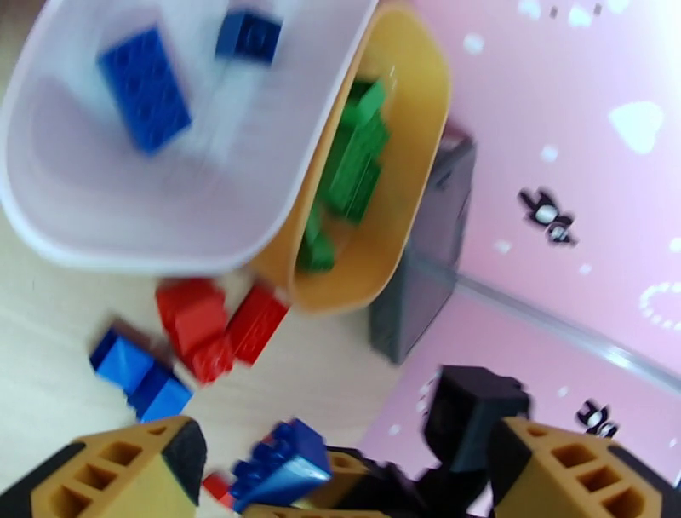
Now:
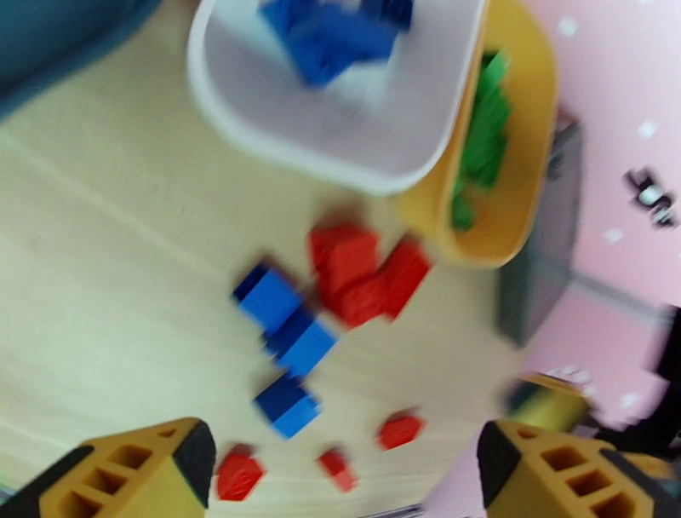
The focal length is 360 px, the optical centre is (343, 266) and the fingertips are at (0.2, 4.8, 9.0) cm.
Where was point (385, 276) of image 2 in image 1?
[232, 333]
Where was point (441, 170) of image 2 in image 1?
[288, 228]
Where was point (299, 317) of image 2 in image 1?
[153, 377]
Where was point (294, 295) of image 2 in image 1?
[145, 357]
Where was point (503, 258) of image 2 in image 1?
[366, 299]
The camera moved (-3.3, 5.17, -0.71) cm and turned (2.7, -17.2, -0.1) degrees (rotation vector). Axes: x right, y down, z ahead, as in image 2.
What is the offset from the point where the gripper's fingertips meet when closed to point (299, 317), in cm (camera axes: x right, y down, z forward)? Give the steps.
In image 1: (153, 377)
Lens distortion: too large to triangulate
Depth by eye: about 24.5 cm
Right of the camera = (x - centre x) * depth / focal length = (299 - 343) * 24.5 / 360 = -3.0 cm
Down from the camera = (y - centre y) * depth / focal length = (317 - 266) * 24.5 / 360 = 3.5 cm
From the fingertips = (right, down, depth) - fingertips = (-3.0, 3.5, 24.5) - (0.2, 4.8, 9.0) = (-3.2, -1.3, 15.5) cm
Would closing now pinch that exact spot? no
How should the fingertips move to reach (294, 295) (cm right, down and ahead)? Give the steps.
In image 1: (145, 357)
Lens distortion: too large to triangulate
Depth by eye: about 24.1 cm
Right of the camera = (x - centre x) * depth / focal length = (294 - 343) * 24.1 / 360 = -3.3 cm
Down from the camera = (y - centre y) * depth / focal length = (295 - 266) * 24.1 / 360 = 1.9 cm
From the fingertips = (right, down, depth) - fingertips = (-3.3, 1.9, 24.1) - (0.2, 4.8, 9.0) = (-3.5, -2.9, 15.1) cm
Would closing now pinch that exact spot? no
